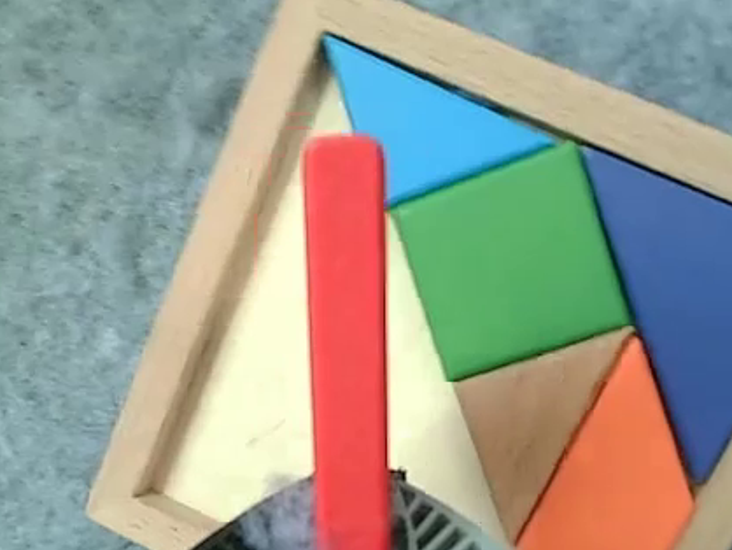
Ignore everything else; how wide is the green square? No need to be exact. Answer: Best guess: 0.03 m.
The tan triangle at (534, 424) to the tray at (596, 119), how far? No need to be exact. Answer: Looks like 0.05 m.
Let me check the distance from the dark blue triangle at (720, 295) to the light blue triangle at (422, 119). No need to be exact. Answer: About 0.06 m, straight-line.
